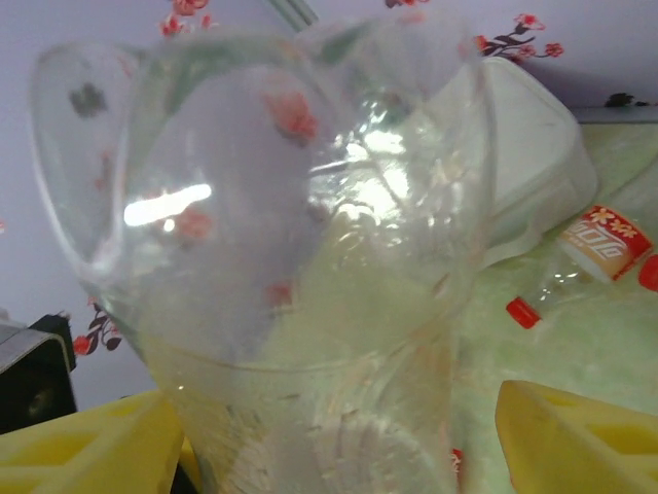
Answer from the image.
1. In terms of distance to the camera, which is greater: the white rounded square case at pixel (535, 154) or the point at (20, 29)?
the point at (20, 29)
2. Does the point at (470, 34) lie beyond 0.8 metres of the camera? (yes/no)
no
